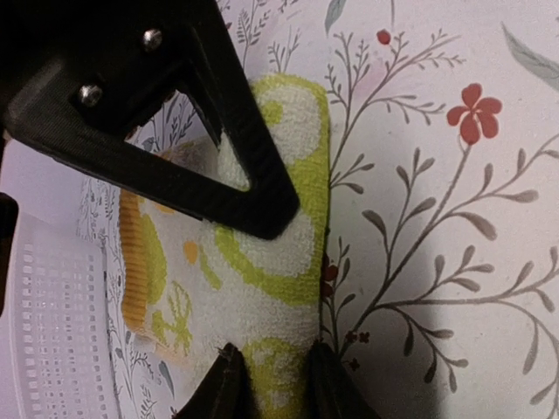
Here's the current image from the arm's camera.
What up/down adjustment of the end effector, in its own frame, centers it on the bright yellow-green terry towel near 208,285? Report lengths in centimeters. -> 2.2cm up
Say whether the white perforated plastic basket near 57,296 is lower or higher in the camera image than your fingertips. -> higher
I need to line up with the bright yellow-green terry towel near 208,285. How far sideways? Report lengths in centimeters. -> 2.3cm left
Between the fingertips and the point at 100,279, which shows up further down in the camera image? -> the fingertips
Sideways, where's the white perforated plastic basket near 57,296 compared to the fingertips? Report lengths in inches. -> 8.2in left
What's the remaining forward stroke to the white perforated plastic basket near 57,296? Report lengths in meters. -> ~0.098m
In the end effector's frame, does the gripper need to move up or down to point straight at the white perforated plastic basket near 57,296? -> down
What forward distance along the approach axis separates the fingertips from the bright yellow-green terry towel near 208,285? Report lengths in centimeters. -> ~1.1cm
